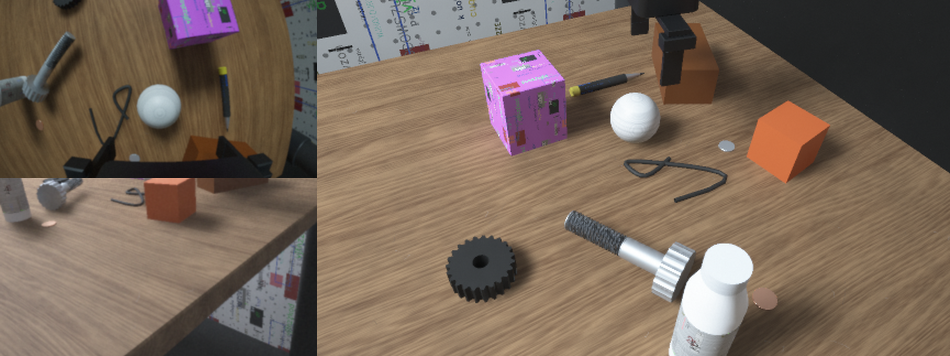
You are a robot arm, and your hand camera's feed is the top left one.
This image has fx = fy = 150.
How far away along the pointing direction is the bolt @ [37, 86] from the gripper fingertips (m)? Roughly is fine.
0.06 m
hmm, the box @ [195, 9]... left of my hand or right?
Right
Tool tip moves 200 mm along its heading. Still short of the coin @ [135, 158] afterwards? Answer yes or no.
No
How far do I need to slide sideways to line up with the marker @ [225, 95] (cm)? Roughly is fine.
Right: 9 cm
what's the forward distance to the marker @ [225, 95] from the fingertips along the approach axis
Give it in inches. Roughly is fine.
4 in
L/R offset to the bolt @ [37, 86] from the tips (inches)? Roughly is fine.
Left: 8 in
